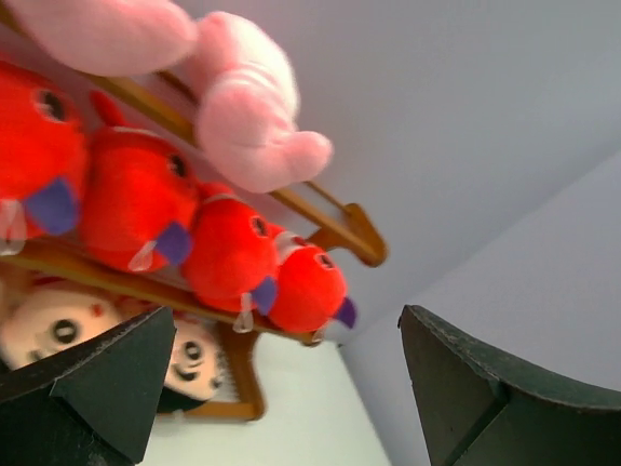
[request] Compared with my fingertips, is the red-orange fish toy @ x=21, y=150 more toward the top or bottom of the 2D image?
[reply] Top
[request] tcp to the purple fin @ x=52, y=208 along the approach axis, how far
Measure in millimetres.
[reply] 114 mm
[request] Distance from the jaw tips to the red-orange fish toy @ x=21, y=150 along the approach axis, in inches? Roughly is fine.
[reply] 5 in
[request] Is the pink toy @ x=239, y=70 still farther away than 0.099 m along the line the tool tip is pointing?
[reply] Yes
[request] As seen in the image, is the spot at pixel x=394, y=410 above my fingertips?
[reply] No
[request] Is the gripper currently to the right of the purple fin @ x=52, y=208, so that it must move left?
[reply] Yes
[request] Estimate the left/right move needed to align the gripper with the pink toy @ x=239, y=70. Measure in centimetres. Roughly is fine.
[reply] Left by 4 cm
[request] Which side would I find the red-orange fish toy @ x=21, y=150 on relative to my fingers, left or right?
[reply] Left
